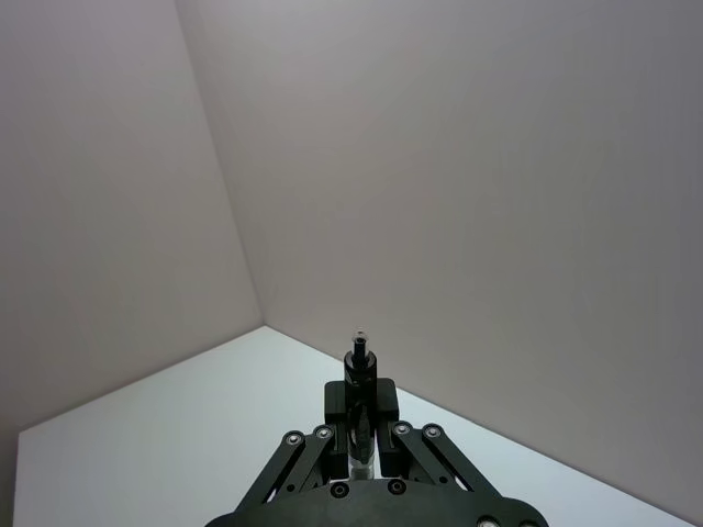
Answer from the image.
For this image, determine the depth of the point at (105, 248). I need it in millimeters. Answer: around 790 mm
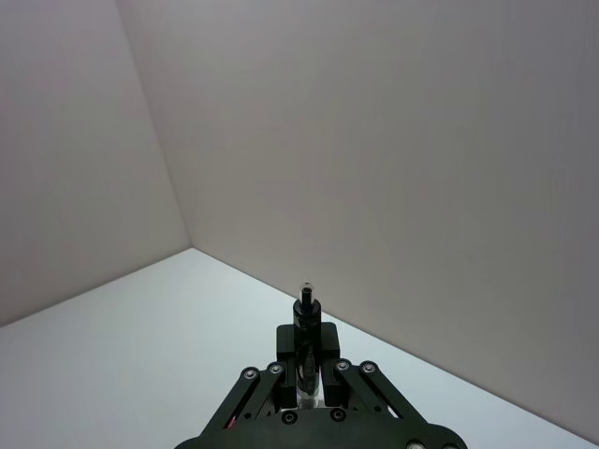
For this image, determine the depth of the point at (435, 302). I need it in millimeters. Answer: around 413 mm
